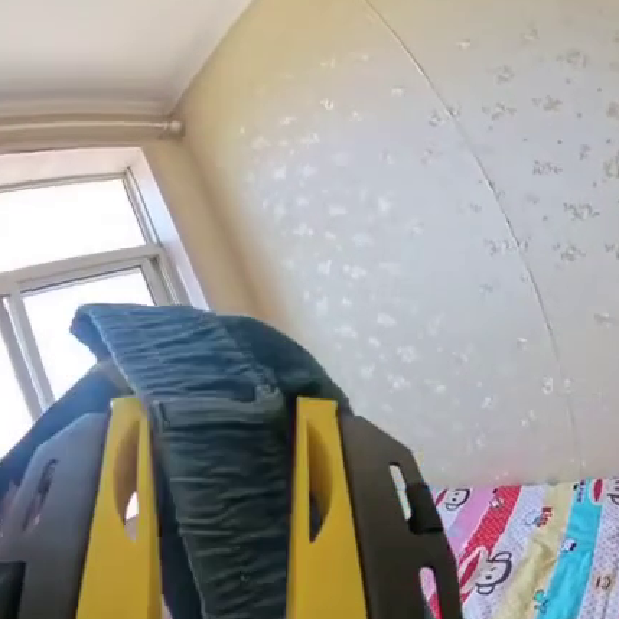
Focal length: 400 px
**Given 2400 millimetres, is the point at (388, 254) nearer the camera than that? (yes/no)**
yes

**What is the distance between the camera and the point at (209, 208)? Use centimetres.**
roughly 213.4 centimetres

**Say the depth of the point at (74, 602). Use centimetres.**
roughly 4.7 centimetres

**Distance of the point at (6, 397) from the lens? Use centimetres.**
roughly 131.5 centimetres

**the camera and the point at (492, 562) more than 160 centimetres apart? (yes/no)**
no

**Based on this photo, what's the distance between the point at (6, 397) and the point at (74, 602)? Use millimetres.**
roughly 1764 millimetres

